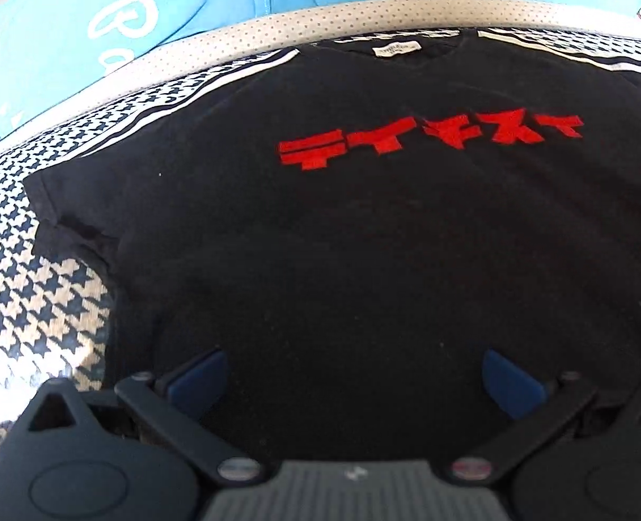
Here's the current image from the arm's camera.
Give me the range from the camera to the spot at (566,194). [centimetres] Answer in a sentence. The spot at (566,194) sits 19.3 cm from the camera.
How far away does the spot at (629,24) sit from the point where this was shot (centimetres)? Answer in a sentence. Looking through the camera, the spot at (629,24) is about 37.0 cm away.
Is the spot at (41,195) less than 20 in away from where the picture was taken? yes
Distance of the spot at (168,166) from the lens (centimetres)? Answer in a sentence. Looking through the camera, the spot at (168,166) is about 24.9 cm away.
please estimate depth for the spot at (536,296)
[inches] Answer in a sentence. In this image, the depth of the spot at (536,296) is roughly 6.2 in.
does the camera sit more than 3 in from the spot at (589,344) yes
